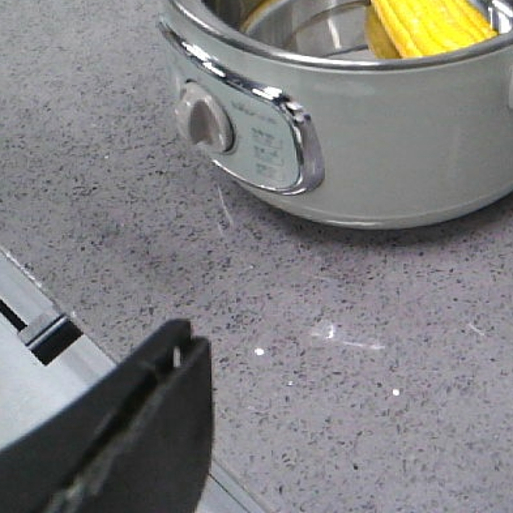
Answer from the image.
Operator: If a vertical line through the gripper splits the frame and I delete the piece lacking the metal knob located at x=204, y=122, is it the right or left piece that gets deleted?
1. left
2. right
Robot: 2.
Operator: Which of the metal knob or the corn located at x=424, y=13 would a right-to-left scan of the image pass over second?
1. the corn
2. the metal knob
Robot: 2.
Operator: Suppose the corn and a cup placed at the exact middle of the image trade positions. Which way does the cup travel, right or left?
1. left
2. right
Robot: 2.
